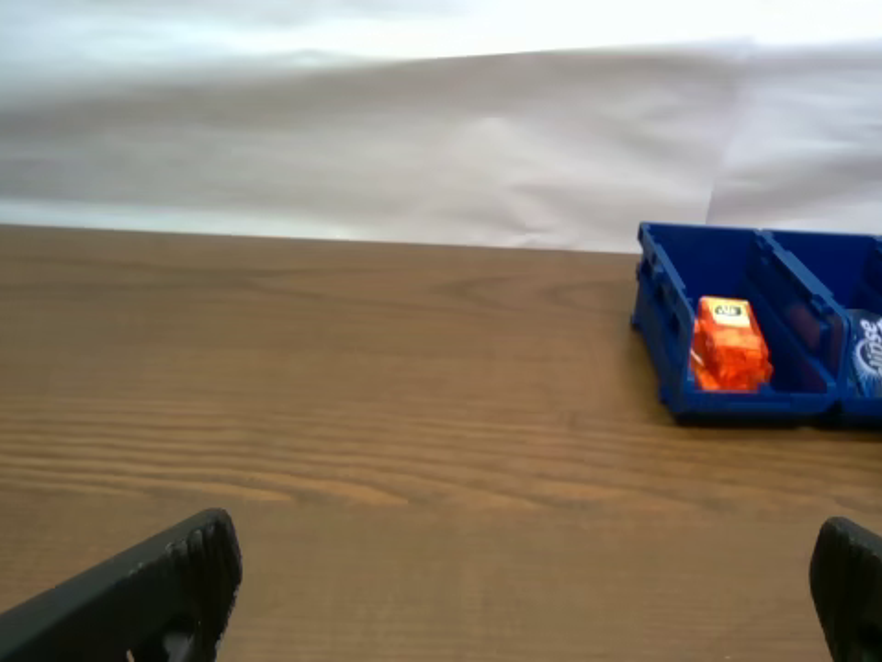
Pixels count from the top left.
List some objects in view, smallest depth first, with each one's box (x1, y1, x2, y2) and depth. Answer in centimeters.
- orange snack package: [691, 296, 772, 392], 39.5 cm
- blue plastic bin: [632, 224, 845, 419], 39.8 cm

